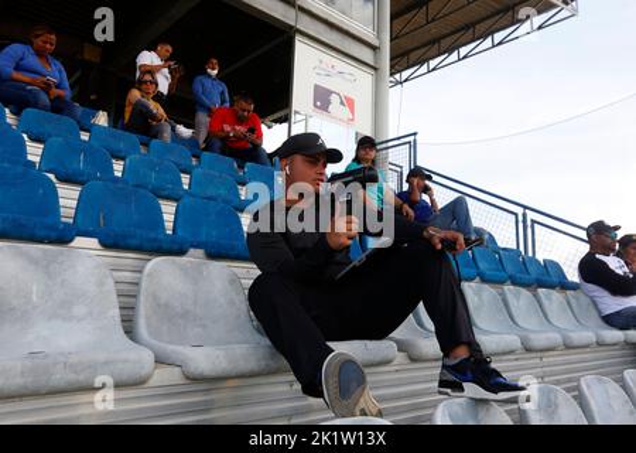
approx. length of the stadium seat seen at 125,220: 1.6 ft
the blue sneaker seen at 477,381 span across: 0.4 ft
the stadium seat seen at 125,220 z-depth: 9.8 ft
